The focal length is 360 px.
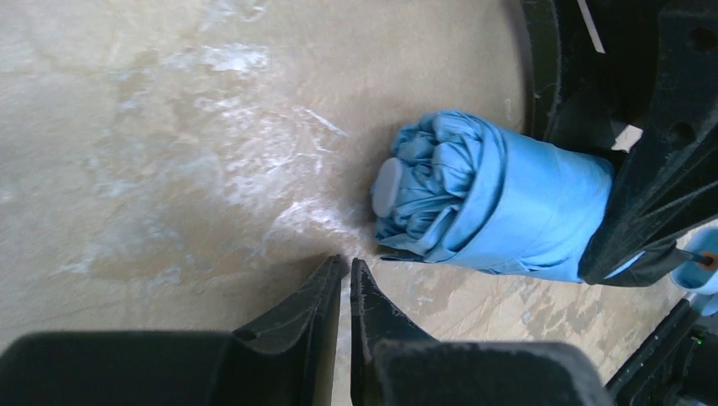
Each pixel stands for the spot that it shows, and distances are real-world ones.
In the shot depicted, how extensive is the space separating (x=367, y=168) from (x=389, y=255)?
40 mm

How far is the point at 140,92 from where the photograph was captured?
10.9cm

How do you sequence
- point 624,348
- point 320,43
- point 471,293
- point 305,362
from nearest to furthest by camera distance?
point 305,362, point 320,43, point 471,293, point 624,348

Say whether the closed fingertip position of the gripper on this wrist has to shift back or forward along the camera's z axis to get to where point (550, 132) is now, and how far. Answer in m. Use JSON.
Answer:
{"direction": "forward", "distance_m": 0.029}

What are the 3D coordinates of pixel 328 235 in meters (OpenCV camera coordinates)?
(-0.015, 0.012, 0.149)

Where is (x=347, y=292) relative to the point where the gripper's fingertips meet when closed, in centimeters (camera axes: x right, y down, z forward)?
(0.1, 1.3, 0.9)

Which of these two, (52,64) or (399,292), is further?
(399,292)

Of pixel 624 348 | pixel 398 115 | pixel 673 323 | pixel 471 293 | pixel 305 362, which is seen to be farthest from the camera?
pixel 673 323

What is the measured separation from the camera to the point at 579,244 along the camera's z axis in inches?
5.94

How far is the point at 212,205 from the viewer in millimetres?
125

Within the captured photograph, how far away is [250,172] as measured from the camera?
0.13 metres

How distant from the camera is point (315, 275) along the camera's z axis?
0.12 m

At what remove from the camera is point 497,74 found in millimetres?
181

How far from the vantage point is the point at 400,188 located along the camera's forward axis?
0.435ft

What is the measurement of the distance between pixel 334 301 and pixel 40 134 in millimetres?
100

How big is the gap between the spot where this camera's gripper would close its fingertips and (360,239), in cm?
1.4

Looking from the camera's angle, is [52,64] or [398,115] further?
[398,115]

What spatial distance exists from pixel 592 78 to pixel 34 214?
22.5cm

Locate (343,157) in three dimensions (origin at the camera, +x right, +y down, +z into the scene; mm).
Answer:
(-9, -20, 147)

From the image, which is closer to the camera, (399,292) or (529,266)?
(529,266)

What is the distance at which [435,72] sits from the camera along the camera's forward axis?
0.16 metres

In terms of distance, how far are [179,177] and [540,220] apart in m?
0.13

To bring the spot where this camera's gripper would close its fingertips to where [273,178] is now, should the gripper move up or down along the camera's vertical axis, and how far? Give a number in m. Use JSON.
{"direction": "up", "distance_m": 0.035}

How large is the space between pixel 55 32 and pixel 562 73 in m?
0.19

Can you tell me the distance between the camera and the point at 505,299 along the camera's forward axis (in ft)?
0.70

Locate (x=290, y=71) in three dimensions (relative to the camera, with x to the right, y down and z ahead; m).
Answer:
(-0.027, -0.049, 0.131)

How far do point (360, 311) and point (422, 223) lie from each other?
0.05 m
